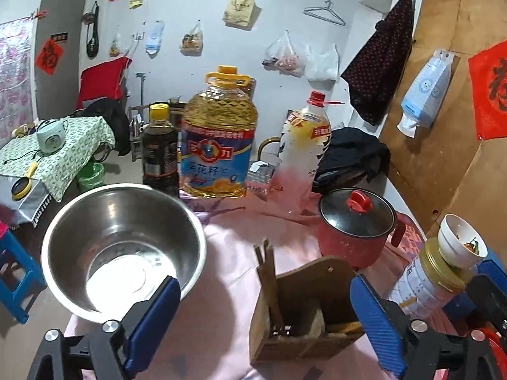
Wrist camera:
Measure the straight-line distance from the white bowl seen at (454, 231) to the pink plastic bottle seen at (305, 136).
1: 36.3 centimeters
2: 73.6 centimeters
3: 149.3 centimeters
1

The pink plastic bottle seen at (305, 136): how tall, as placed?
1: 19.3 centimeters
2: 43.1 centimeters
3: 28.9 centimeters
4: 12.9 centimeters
3

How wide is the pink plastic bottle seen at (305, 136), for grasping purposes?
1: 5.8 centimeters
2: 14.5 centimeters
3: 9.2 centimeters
3

